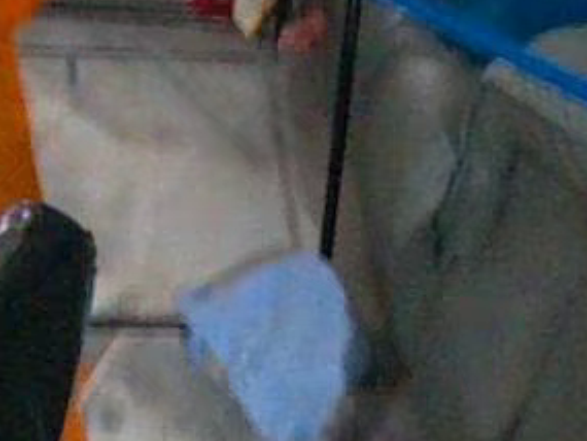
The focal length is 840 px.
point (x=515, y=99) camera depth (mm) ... 671
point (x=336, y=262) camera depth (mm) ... 1115
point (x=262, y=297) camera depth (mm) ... 1061
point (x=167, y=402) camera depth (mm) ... 1021
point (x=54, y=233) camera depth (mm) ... 89
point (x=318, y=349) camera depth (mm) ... 1031
